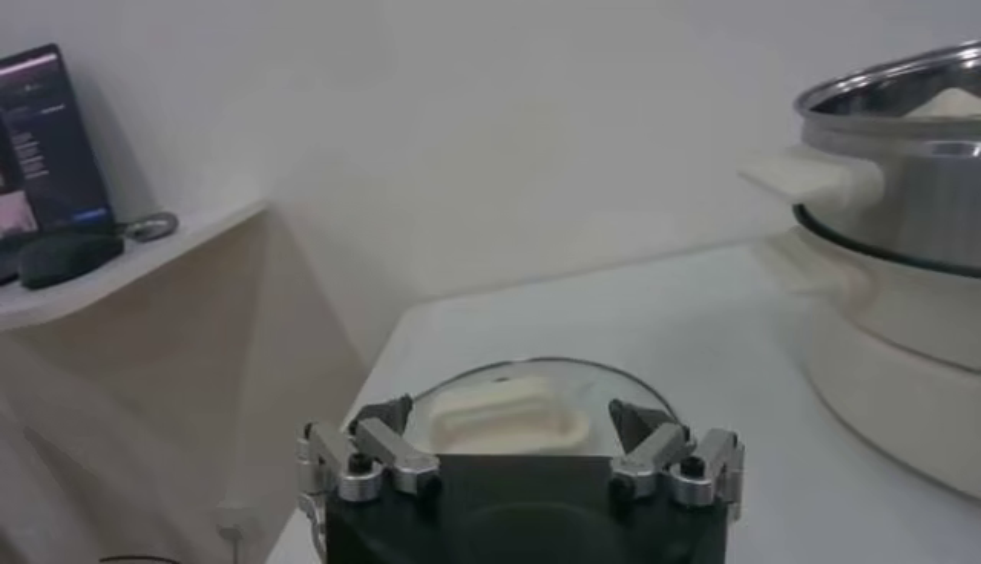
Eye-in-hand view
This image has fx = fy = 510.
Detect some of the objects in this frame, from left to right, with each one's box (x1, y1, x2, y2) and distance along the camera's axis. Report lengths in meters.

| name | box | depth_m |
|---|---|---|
| black computer mouse | [18, 233, 124, 290] | 0.499 |
| glass pot lid | [403, 357, 678, 457] | 0.381 |
| white electric steamer pot | [742, 41, 981, 498] | 0.258 |

